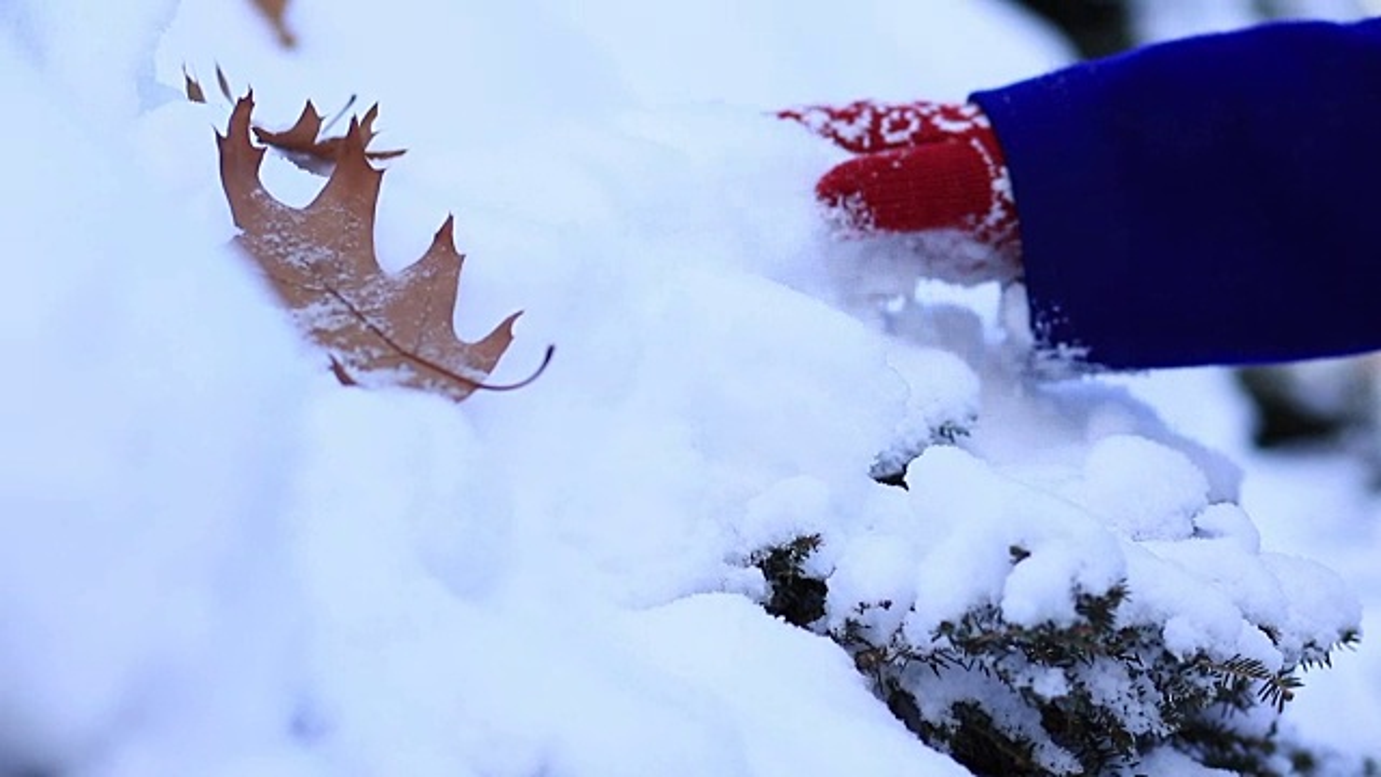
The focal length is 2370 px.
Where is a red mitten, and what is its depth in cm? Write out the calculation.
Pixel: (920, 173)
Edges: (782, 111), (1015, 219)
Size in the image = sqrt((1015 - 782)^2 + (219 - 111)^2) = 257 px
True size: about 12.0 cm
Distance from the camera = focal length * true size / size in the image = 2370 * 12.0 / 257 = 110.7 cm
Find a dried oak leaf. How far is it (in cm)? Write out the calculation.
Pixel: (354, 279)
Edges: (216, 137), (471, 391)
Size in the image = sqrt((471 - 216)^2 + (391 - 137)^2) = 360 px
True size: about 13.1 cm
Distance from the camera = focal length * true size / size in the image = 2370 * 13.1 / 360 = 86.2 cm
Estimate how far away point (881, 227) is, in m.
1.09
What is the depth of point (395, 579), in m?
0.76
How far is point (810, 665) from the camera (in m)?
0.84
